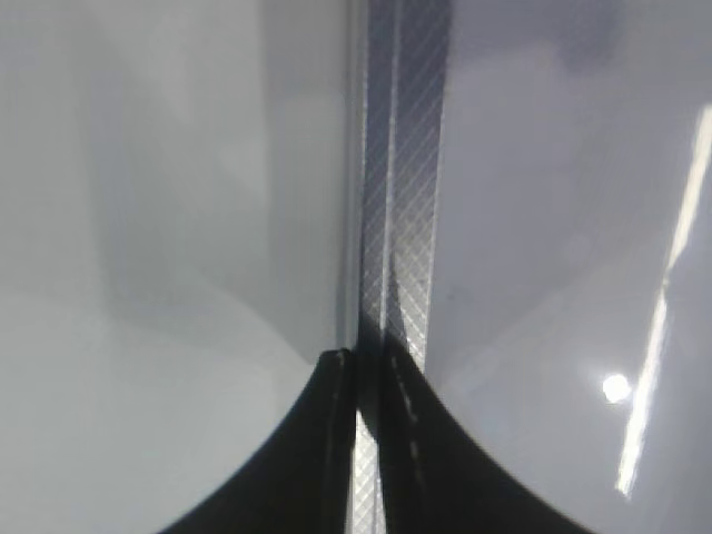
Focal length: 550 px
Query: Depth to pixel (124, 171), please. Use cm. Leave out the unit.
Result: 12.7
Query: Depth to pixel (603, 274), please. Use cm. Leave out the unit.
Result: 16.0
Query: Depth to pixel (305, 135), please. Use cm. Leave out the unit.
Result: 13.3
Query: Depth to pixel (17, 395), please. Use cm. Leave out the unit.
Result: 14.2
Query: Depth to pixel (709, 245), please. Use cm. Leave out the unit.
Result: 16.2
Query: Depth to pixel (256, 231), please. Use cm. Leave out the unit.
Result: 13.9
